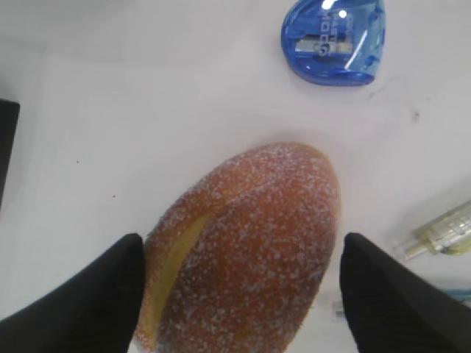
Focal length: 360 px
Relative to my fingers, the blue plastic pencil sharpener at (335, 40) is on my right.
For the fingertips to be even with the blue plastic pencil sharpener at (335, 40), the arm must advance 43 millimetres.
Measured in the wrist cam image, the blue plastic pencil sharpener at (335, 40)'s vertical distance from the end effector's aim line is 67 millimetres up.
